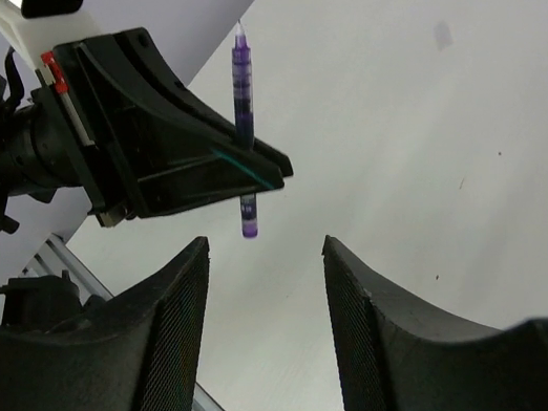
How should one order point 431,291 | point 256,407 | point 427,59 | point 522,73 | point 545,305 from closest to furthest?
point 545,305
point 431,291
point 256,407
point 522,73
point 427,59

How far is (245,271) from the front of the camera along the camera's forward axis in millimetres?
469

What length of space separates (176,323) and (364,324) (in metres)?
0.044

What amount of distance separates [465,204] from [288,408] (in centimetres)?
24.6

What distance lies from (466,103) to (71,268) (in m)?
0.589

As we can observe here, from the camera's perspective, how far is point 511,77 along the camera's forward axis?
1.394 ft

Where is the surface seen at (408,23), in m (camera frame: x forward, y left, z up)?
(0.543, -0.182, 0.245)

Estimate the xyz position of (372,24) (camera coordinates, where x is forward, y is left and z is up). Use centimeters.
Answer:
(57.8, -14.1, 26.0)

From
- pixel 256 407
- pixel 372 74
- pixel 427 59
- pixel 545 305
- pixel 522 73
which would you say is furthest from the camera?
pixel 372 74

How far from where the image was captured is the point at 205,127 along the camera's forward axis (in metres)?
0.213

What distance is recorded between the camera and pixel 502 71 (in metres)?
0.433

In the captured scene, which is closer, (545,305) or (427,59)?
(545,305)

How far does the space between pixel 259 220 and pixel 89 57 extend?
0.321 m

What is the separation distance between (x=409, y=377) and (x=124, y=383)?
0.044 meters

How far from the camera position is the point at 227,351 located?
0.429m

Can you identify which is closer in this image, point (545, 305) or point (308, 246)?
point (545, 305)

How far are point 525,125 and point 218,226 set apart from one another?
35.5cm

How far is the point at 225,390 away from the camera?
40.7 centimetres

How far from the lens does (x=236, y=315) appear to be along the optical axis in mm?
445

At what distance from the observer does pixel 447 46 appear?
488 millimetres

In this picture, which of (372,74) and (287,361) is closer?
(287,361)

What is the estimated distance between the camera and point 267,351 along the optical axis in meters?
0.407

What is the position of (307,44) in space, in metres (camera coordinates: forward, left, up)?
(0.629, -0.051, 0.251)
